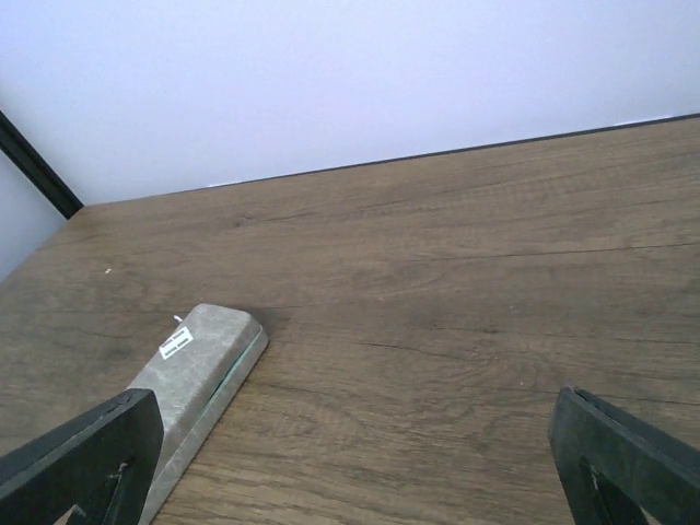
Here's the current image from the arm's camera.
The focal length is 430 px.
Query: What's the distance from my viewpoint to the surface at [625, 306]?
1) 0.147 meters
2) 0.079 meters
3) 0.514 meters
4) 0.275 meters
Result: 4)
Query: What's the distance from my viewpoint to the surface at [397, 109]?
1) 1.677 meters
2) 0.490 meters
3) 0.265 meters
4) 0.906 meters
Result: 2)
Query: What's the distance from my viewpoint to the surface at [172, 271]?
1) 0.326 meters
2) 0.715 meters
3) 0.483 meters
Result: 3)
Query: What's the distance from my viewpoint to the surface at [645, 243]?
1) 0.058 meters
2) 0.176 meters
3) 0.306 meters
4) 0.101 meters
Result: 3)
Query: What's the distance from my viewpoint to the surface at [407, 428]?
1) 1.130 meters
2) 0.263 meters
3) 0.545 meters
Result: 2)
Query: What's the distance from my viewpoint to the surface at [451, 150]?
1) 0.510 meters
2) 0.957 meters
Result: 1)
